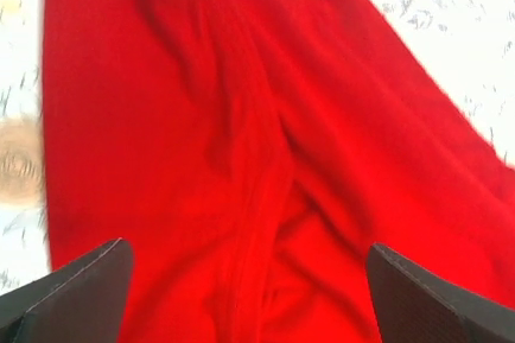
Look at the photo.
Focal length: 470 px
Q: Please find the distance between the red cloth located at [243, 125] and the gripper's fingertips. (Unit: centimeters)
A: 10.5 centimeters
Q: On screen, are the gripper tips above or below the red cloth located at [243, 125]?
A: below
